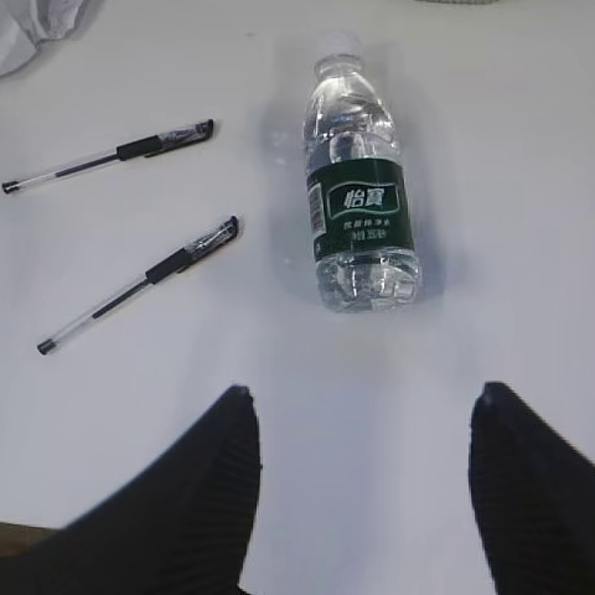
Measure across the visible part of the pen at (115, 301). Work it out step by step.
Real size ≈ 15.0 cm
Edge pixels: (39, 349), (239, 224)
Size in pixels = sqrt((239 - 39)^2 + (349 - 224)^2) = 236 px
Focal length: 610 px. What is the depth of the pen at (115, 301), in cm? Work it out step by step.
Distance = focal length * real size / size in pixels = 610 * 15.0 / 236 = 38.8 cm
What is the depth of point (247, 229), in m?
0.41
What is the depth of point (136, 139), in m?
0.42
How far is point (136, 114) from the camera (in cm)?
42.8
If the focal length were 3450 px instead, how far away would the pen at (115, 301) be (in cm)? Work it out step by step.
Distance = focal length * real size / size in pixels = 3450 * 15.0 / 236 = 219.3 cm
